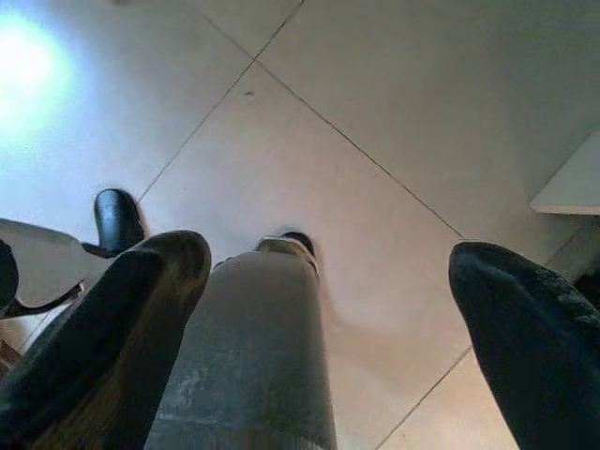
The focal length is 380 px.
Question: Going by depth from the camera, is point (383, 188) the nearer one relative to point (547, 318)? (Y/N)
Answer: N.

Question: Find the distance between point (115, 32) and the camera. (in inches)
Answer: 23.4 in.

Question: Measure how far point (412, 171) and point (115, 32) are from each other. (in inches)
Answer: 20.5 in.

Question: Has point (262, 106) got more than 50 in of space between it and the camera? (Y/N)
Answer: N.

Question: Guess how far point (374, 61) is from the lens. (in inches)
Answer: 23.4 in.

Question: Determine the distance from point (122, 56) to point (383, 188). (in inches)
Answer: 18.4 in.

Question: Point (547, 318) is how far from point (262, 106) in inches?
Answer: 23.0 in.

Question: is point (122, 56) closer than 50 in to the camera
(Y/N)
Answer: Y.

